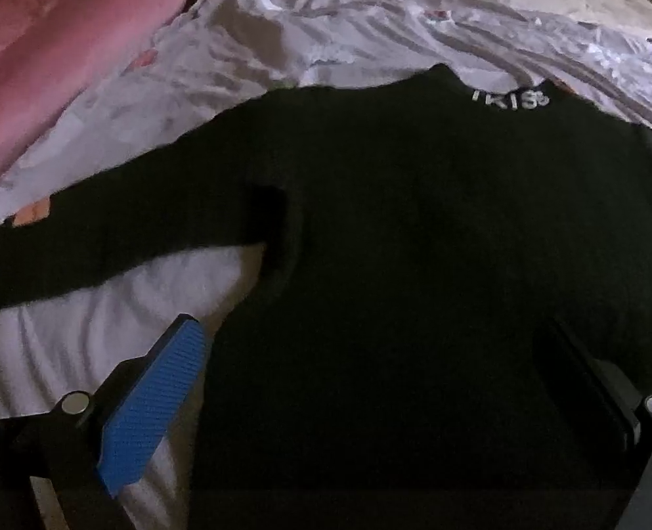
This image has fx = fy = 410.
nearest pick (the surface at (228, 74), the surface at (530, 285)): surface at (530, 285)
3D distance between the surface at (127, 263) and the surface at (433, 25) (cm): 51
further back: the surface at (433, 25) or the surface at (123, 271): surface at (433, 25)
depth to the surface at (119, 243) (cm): 27
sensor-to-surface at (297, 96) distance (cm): 34
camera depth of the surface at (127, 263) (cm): 26
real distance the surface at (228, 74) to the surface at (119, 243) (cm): 26
